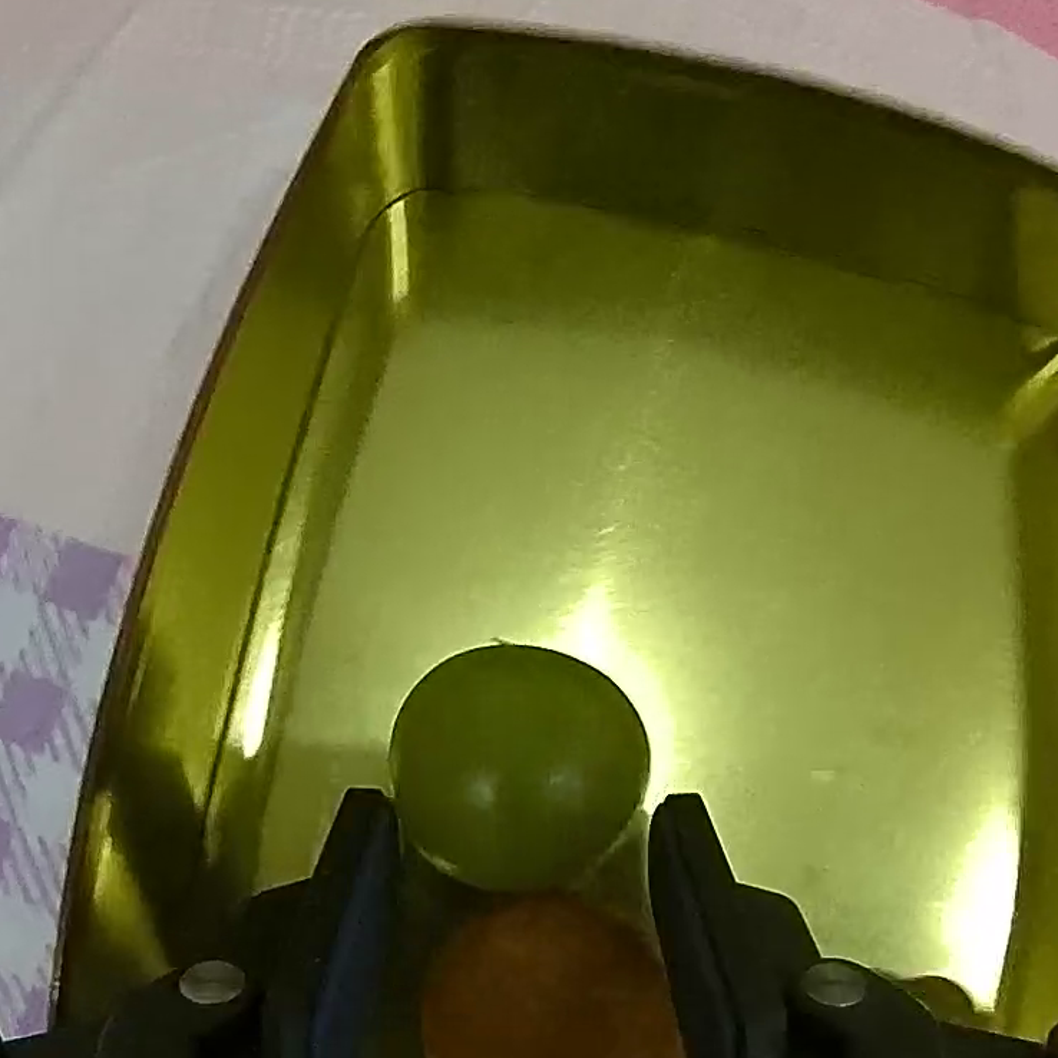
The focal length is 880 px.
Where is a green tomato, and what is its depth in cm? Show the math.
Position in the image: (518, 784)
Edge pixels: (390, 740), (642, 798)
Apparent span = sqrt((642 - 390)**2 + (798 - 740)**2) = 259 px
True span ~ 3.3 cm
Distance = focal length * true span / apparent span = 880 * 3.3 / 259 = 11.2 cm
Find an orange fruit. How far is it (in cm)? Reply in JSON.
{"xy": [551, 1021], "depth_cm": 10.1}
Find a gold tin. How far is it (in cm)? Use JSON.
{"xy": [802, 218], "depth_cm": 16.4}
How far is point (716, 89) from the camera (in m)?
0.138
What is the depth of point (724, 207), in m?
0.166
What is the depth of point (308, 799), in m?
0.140
